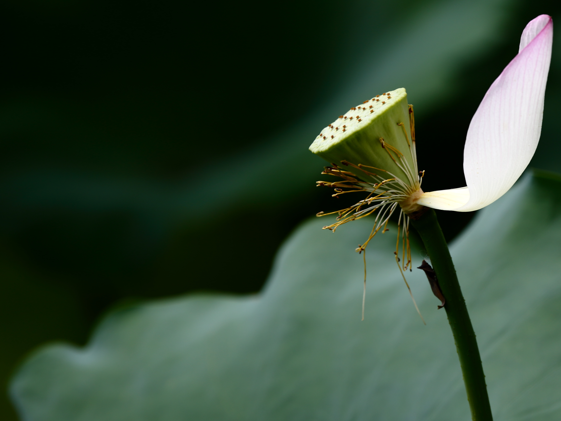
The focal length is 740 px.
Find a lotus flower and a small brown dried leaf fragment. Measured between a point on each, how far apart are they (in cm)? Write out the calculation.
Lotus flower: pixel (394, 156), depth ~ 36.0 cm
Small brown dried leaf fragment: pixel (433, 282), depth ~ 34.6 cm
Difference across the image ~ 6.2 cm
Depth difference = 36.0 - 34.6 = 1.4 cm
Distance = sqrt(difference across the image**2 + depth difference**2) = sqrt(6.2**2 + 1.4**2) = 6.4 cm
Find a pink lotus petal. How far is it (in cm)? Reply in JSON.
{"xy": [506, 122], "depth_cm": 31.0}
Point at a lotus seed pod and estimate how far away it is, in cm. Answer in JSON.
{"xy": [372, 138], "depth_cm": 35.0}
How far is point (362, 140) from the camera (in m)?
0.348
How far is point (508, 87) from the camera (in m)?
0.307
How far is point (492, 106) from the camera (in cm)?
31.0
